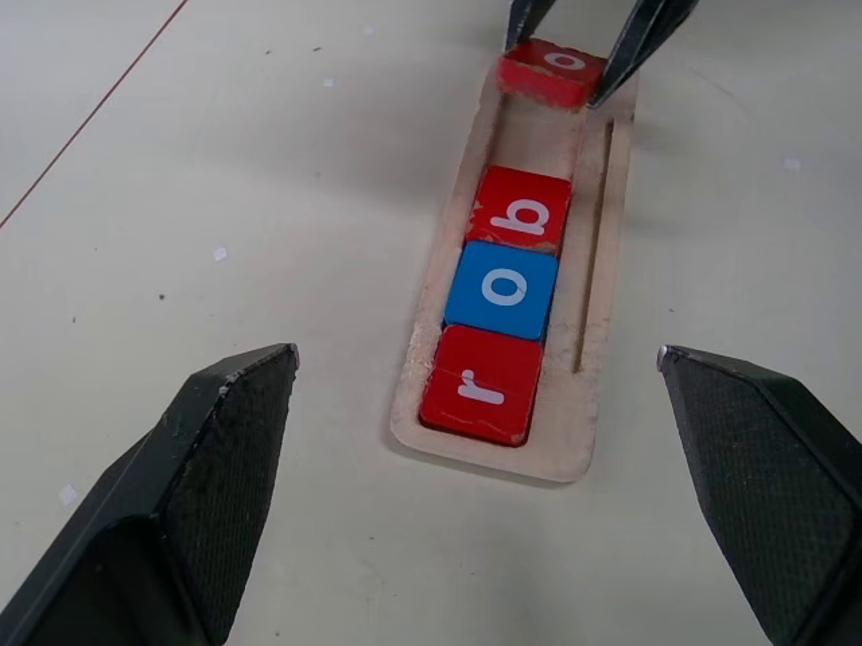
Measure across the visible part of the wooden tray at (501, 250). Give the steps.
Physical size ~ 6.0 cm
Edges: (437, 235), (613, 278)
Size in pixels = sqrt((613 - 437)**2 + (278 - 235)**2) = 181 px
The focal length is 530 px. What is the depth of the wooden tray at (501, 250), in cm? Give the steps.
Depth = focal length * physical size / size in pixels = 530 * 6.0 / 181 = 17.6 cm
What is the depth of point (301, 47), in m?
0.24
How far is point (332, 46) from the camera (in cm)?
23.5
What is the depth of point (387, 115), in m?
0.21
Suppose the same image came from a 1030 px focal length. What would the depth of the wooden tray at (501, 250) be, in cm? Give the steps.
Depth = focal length * physical size / size in pixels = 1030 * 6.0 / 181 = 34.1 cm
